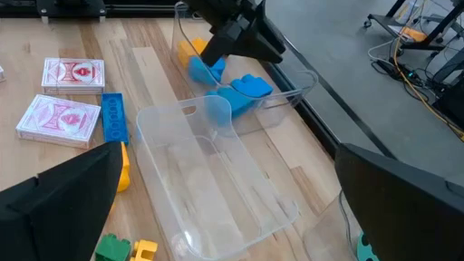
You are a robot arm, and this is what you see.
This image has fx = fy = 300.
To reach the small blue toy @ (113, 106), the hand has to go left.
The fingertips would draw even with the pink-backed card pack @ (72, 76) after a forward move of 0.36 meters.
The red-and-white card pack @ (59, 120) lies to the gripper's left.
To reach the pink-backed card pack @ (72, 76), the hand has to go left.
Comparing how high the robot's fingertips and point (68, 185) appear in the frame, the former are higher.
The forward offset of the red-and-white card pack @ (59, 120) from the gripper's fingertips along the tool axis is 0.28 meters.
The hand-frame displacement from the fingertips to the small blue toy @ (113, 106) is 0.15 meters to the left, 0.11 meters down and 0.33 meters forward.
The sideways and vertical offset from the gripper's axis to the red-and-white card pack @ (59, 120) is 0.21 meters to the left and 0.11 meters down.
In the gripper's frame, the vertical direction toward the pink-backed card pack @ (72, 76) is down.
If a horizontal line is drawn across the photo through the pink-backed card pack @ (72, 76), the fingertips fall below it.
